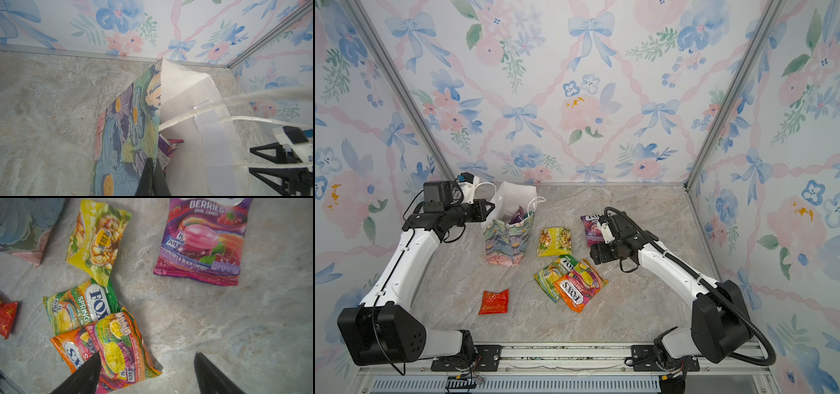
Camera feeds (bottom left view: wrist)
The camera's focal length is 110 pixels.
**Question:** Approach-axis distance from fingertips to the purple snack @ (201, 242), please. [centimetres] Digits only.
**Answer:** 11.7

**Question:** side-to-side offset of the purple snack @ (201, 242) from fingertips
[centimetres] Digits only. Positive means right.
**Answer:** 8.2

